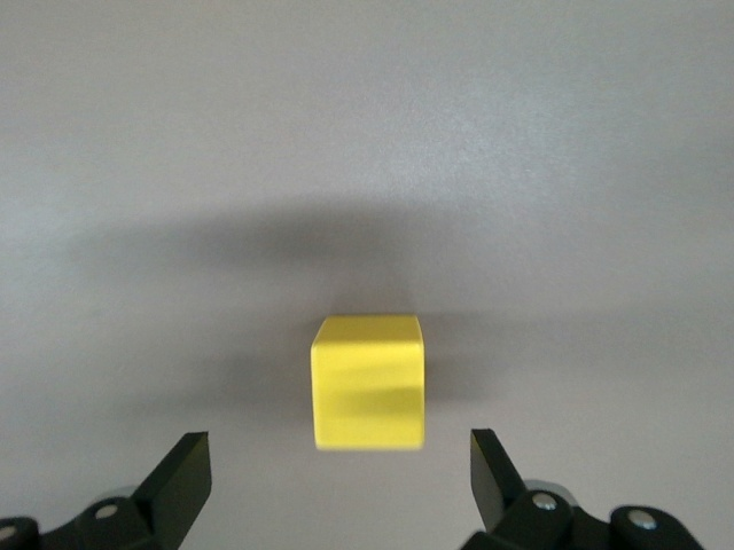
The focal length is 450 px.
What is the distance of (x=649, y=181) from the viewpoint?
0.717ft

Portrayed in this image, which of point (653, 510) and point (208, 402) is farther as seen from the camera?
point (208, 402)

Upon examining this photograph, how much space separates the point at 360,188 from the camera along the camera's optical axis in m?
0.225

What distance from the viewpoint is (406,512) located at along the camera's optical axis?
0.845 ft

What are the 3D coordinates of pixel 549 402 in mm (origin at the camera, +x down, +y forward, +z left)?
(69, 242, -99)

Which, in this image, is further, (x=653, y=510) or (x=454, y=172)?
(x=454, y=172)

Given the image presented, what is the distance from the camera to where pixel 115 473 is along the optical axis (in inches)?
10.26

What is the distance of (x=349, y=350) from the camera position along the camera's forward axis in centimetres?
18.7

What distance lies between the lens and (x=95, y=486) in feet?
0.861

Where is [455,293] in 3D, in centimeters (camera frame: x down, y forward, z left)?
(0.9, 23.3, -4.5)

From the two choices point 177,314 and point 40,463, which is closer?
point 177,314

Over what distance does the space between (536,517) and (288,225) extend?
17.3cm

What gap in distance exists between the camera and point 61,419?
0.255 metres

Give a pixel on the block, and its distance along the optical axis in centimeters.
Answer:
[369, 380], 18.8 centimeters

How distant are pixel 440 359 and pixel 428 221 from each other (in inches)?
2.93

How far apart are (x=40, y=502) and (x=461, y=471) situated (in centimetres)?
25.3

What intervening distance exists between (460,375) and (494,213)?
3.47 inches

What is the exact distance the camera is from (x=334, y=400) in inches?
7.50
